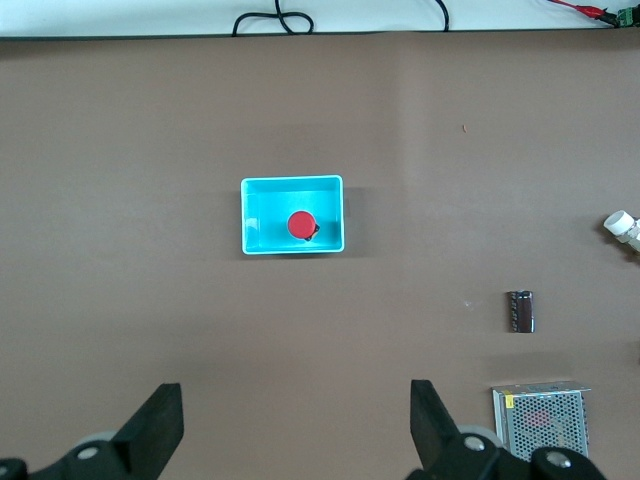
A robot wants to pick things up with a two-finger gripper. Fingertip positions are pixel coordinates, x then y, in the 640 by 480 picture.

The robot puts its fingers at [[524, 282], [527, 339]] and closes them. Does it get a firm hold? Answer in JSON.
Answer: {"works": true}

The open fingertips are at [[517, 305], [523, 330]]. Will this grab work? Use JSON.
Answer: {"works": false, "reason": "finger_hits_object"}

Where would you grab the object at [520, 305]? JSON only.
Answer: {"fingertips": [[505, 312], [534, 311]]}

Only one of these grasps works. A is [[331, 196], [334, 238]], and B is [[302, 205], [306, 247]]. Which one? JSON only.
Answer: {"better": "B", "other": "misses"}

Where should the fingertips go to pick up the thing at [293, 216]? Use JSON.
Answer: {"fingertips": [[284, 226], [322, 226]]}

